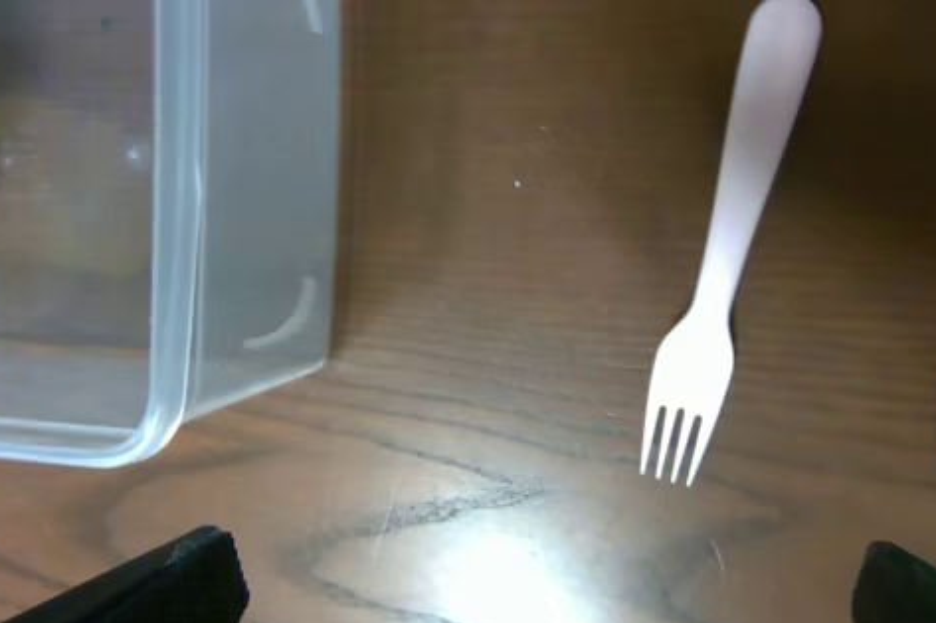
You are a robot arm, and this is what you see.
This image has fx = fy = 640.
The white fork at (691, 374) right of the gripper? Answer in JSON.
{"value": true}
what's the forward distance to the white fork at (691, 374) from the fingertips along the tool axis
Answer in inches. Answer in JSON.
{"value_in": 4.9}
